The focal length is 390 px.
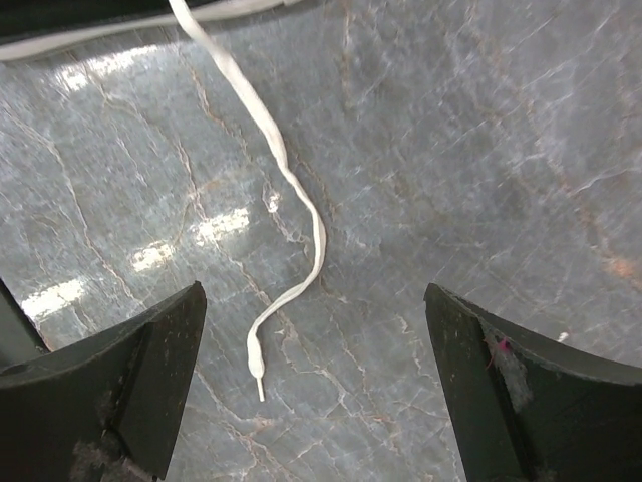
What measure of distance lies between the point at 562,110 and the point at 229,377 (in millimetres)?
263

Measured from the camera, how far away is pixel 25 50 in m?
0.19

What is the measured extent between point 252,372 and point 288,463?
0.274 feet

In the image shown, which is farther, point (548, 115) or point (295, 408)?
point (295, 408)

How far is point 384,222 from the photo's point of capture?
0.776 ft

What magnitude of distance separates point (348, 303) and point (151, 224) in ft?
0.43

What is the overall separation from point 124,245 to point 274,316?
0.335 ft

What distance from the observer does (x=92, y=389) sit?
77 mm

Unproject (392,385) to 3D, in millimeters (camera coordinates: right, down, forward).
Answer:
(51, 99, 269)

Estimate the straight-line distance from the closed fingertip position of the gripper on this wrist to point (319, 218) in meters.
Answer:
0.09

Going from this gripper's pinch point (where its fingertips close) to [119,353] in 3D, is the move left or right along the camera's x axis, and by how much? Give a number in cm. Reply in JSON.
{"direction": "left", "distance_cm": 4.3}

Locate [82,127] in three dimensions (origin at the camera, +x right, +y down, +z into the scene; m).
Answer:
(-0.133, -0.065, 0.219)

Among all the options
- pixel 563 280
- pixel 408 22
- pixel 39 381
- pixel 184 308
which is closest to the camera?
pixel 39 381

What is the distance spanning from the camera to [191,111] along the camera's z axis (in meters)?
0.22

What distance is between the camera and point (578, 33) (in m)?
0.21

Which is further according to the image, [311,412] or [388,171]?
[311,412]

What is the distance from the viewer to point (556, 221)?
0.24 metres

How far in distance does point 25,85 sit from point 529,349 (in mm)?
266

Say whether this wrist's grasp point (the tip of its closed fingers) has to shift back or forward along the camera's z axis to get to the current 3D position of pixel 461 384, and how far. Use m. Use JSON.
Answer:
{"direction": "back", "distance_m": 0.035}

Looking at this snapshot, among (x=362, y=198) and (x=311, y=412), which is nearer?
(x=362, y=198)

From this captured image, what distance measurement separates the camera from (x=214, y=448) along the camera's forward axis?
283 mm

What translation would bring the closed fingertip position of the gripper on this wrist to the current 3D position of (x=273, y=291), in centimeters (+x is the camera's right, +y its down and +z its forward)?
(-2.7, 1.1, 10.0)

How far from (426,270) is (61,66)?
23.8 cm

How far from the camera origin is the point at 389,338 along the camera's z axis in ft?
0.85

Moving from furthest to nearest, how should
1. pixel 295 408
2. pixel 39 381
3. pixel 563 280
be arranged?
pixel 295 408 > pixel 563 280 > pixel 39 381

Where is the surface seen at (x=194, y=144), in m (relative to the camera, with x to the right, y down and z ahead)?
(-0.071, -0.055, 0.223)

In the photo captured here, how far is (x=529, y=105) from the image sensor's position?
0.716 ft
